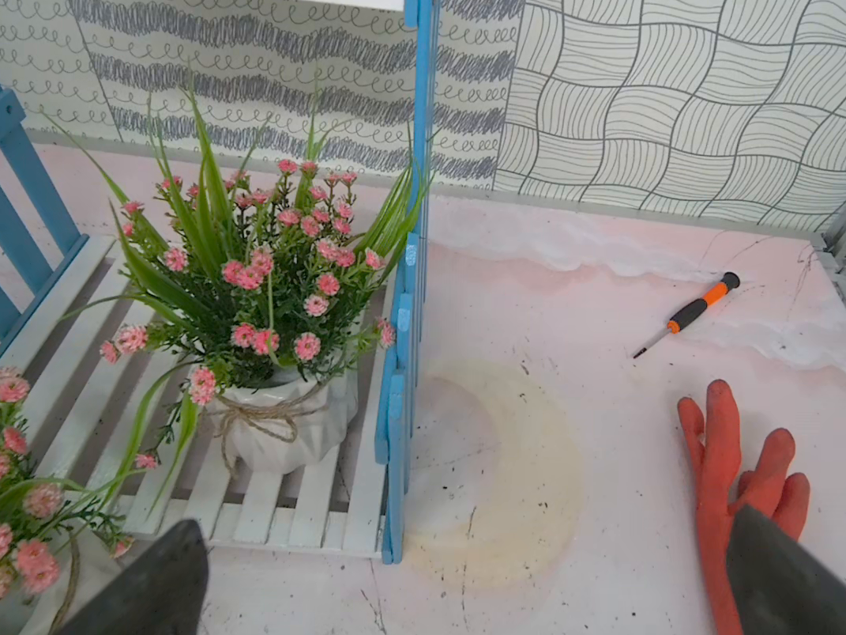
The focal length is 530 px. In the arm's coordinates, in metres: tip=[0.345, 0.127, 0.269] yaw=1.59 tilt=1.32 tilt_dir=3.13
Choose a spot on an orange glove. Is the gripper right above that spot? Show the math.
Orange glove: at (780, 497)
Spot straight below the gripper: below the image
Error right in the image ≈ 0.224 m
Error up in the image ≈ 0.119 m
Image right, in the arm's axes = (cos(yaw), sin(yaw)) = (cos(1.59), sin(1.59)) = (-0.019, 1.000)
Image up, in the arm's axes = (-sin(yaw), cos(yaw)) = (-1.000, -0.019)
Move = error right × image right + error up × image up = 0.224 × (-0.019, 1.000) + 0.119 × (-1.000, -0.019) = (-0.123, 0.222) m
New position = tip + move = (0.345, 0.127) + (-0.123, 0.222) = (0.222, 0.349) m
Length of the move = √((-0.123)² + 0.222²) = 0.254 m
Lined up (within 0.02 m)? 0.254 ≥ 0.02, so no
